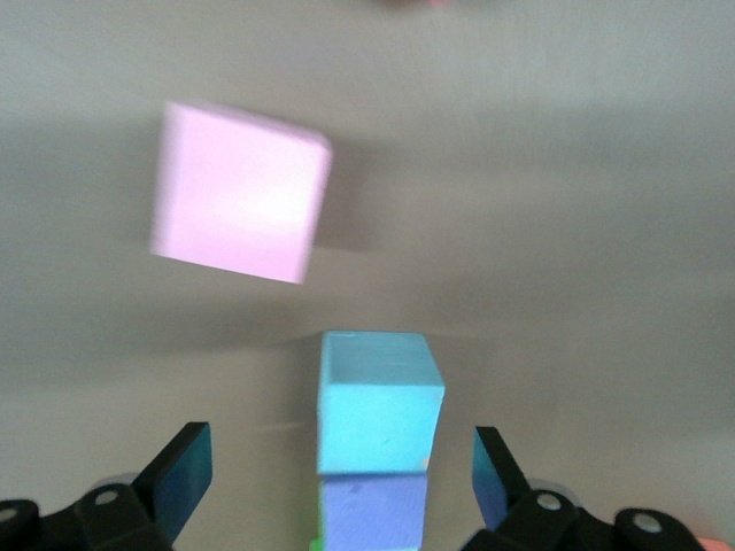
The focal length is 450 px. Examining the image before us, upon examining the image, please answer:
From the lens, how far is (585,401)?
31.4cm

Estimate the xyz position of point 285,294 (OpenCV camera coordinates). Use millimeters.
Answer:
(-50, 8, 258)

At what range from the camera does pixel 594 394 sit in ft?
1.02

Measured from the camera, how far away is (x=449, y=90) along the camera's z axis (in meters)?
0.23

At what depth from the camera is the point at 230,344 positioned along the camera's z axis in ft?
0.88

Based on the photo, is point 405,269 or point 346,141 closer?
point 346,141

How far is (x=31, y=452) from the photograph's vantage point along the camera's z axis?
0.28 metres

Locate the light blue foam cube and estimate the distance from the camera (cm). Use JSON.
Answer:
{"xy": [379, 402], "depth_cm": 22.1}

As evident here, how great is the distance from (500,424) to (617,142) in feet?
0.64

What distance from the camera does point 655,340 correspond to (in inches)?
11.81

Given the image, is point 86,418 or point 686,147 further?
point 86,418

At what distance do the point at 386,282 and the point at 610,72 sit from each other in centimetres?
16.3

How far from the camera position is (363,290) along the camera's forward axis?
10.34 inches

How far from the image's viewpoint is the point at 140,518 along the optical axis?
0.09 metres

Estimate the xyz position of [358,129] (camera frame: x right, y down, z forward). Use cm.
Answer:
(-0.6, -7.7, 22.8)

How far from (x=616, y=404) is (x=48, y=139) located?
0.38 meters

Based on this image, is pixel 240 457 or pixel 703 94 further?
pixel 240 457

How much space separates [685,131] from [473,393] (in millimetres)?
199
